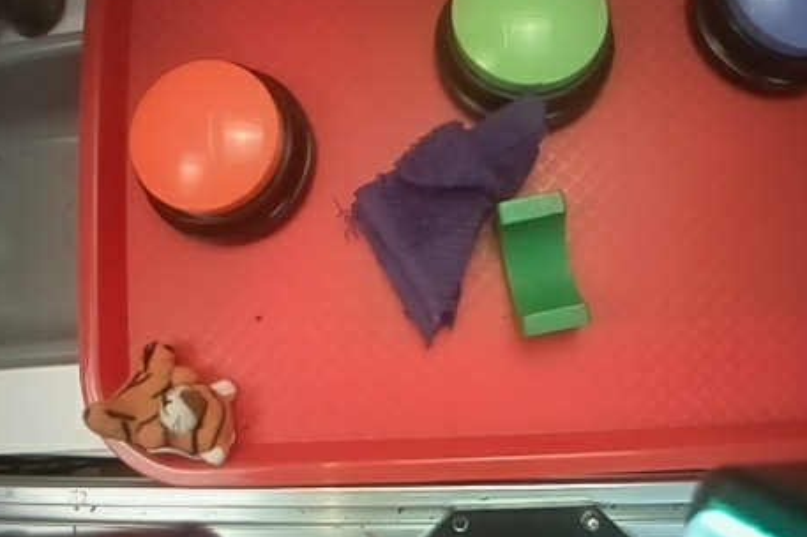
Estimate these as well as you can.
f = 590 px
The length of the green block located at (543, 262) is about 6.1 cm.
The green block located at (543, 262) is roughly 3.0 cm across.
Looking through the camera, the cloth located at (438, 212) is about 26.7 cm away.
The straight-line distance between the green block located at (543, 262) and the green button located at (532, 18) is 10.7 cm.
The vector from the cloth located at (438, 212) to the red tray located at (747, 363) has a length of 16.7 cm.
